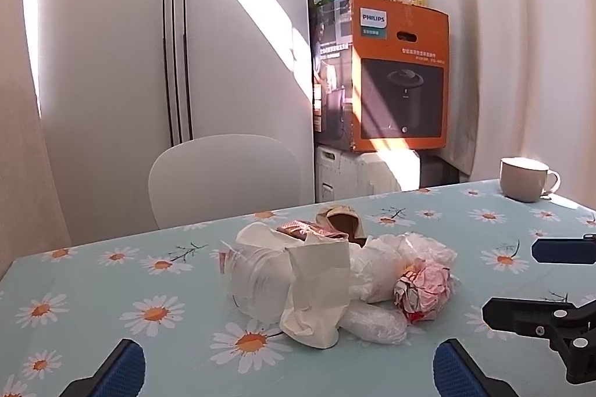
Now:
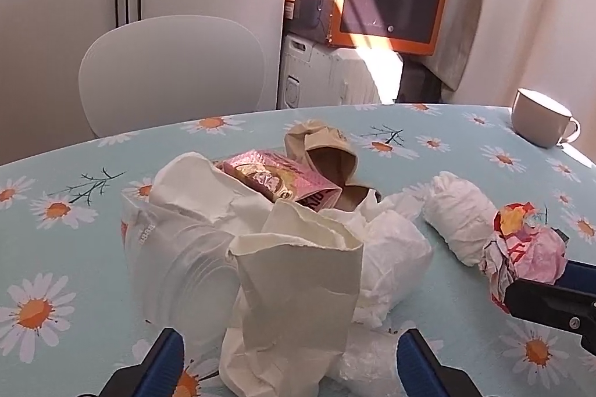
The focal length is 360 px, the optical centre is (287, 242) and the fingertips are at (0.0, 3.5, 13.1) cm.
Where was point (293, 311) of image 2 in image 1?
[318, 284]
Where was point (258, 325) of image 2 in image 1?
[301, 291]
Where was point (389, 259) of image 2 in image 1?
[368, 257]
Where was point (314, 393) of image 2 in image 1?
[336, 337]
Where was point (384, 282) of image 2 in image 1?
[365, 268]
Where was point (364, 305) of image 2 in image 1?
[356, 283]
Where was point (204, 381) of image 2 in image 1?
[271, 337]
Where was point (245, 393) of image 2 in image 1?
[295, 333]
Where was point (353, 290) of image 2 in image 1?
[347, 267]
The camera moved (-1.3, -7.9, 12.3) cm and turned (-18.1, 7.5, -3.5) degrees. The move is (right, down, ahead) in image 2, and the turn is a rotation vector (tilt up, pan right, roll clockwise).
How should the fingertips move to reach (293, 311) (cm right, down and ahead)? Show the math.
In image 1: (318, 284)
Lens distortion: small
Corrected for the turn = (318, 284) rotated by (18.1, -7.5, 3.5) degrees = (271, 169)
Disparity in y = 169 - 311 = -142 px
Pixels from centre = 169 - 242 = -73 px
Depth = (focal length * move down - pixels from centre * move ahead) / disparity = (360 * (-7.9) - (-73) * 12.3) / (-142) = (-2844 - (-897.9)) / (-142) = -1946.1 / (-142) = 13.7 cm
Right of the camera = (x - centre x) * depth / focal length = (293 - 287) * 13.7 / 360 = 0.2 cm
Down from the camera = (y - centre y) * depth / focal length = (311 - 242) * 13.7 / 360 = 2.6 cm
Offset = (right, down, depth) - fingertips = (0.2, 2.6, 13.7) - (0.0, 3.5, 13.1) = (0.2, -0.9, 0.6) cm
Would closing now pinch that exact spot? maybe
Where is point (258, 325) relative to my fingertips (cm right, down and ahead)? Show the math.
In image 1: (301, 291)
Lens distortion: small
Corrected for the turn = (301, 291) rotated by (18.1, -7.5, 3.5) degrees = (254, 175)
Disparity in y = 175 - 325 = -150 px
Pixels from centre = 175 - 242 = -67 px
Depth = (focal length * move down - pixels from centre * move ahead) / disparity = (360 * (-7.9) - (-67) * 12.3) / (-150) = (-2844 - (-824.1)) / (-150) = -2019.9 / (-150) = 13.5 cm
Right of the camera = (x - centre x) * depth / focal length = (258 - 287) * 13.5 / 360 = -1.1 cm
Down from the camera = (y - centre y) * depth / focal length = (325 - 242) * 13.5 / 360 = 3.1 cm
Offset = (right, down, depth) - fingertips = (-1.1, 3.1, 13.5) - (0.0, 3.5, 13.1) = (-1.1, -0.4, 0.4) cm
Would closing now pinch that exact spot? maybe
